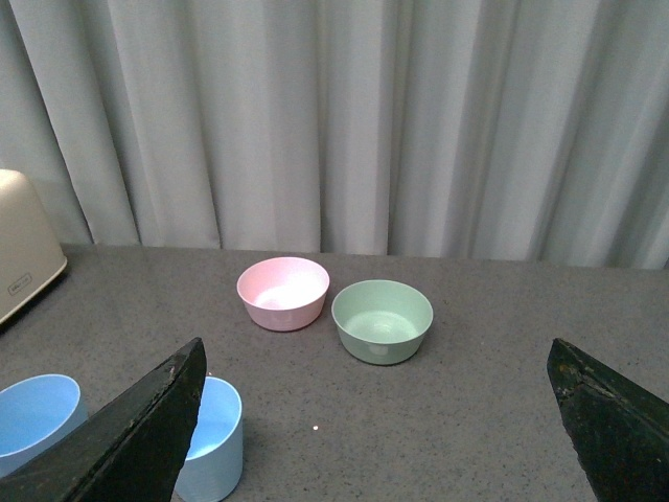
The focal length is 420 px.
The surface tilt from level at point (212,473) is 84 deg.
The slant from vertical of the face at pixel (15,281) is 2 deg.
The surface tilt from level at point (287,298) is 16 deg.
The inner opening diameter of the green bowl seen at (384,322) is 11.1 centimeters.
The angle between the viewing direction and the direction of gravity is 61 deg.
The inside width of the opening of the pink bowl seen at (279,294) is 11.5 centimeters.
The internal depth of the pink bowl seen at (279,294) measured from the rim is 4.6 centimeters.
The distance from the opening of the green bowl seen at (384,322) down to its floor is 4.4 centimeters.
